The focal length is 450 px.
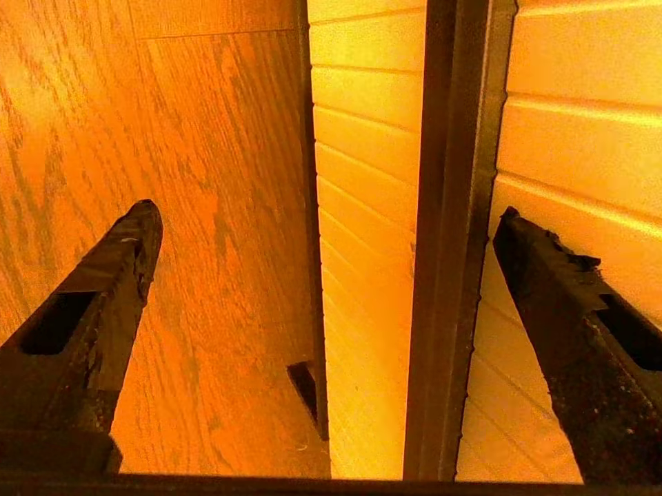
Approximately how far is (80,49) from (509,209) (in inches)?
12.25

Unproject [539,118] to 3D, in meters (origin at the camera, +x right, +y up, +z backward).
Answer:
(0.051, 0.032, -0.115)

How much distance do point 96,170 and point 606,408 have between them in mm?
352

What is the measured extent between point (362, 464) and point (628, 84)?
286 millimetres

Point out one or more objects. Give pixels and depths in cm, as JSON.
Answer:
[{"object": "slot handle", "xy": [447, 207], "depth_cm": 13.7}]

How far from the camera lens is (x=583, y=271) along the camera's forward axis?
0.343 ft

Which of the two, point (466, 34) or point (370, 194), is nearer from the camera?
point (466, 34)

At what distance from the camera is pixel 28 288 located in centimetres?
34.3

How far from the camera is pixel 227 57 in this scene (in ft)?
1.135

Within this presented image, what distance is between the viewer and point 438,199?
5.57 inches

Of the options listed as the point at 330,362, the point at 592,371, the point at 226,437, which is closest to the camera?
the point at 592,371

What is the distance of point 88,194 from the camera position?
337mm

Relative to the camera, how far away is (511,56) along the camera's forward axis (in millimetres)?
118

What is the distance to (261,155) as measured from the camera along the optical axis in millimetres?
389

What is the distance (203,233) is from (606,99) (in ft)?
1.107

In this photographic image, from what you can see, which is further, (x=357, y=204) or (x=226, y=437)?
(x=226, y=437)

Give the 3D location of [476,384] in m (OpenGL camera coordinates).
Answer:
(0.050, -0.047, -0.160)

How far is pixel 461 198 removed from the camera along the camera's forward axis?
13.1 centimetres
